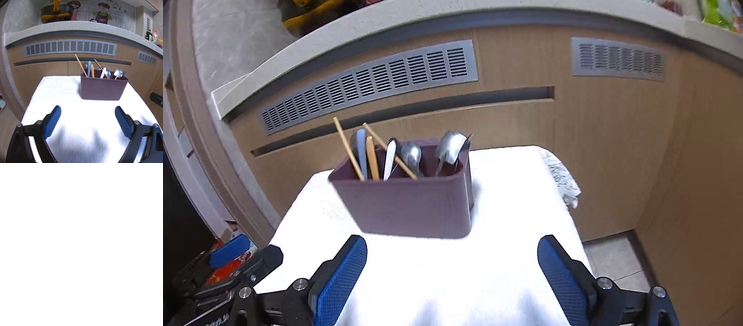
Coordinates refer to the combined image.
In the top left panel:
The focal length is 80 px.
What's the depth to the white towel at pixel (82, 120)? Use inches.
Roughly 9.0 inches
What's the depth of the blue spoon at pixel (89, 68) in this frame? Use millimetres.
Roughly 310 millimetres
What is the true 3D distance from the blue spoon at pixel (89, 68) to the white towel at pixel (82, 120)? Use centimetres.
Roughly 19.9 centimetres
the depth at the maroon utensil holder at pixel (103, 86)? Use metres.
Roughly 0.273 metres
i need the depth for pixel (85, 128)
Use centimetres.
Roughly 20.3 centimetres
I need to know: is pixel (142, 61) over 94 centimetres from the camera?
No
